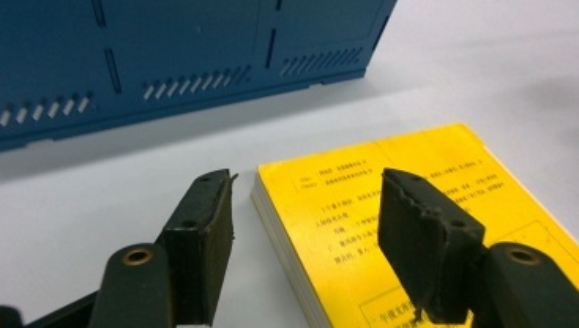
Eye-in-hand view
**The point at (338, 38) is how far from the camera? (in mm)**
Depth: 212 mm.

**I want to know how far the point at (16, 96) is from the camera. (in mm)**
It's about 143 mm away.

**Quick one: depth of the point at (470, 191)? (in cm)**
Looks like 18.1 cm.

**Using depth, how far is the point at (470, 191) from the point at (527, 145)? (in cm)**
10.1 cm or so.

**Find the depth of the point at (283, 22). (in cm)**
I'd estimate 18.2 cm.

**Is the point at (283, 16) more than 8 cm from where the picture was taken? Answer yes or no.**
Yes.

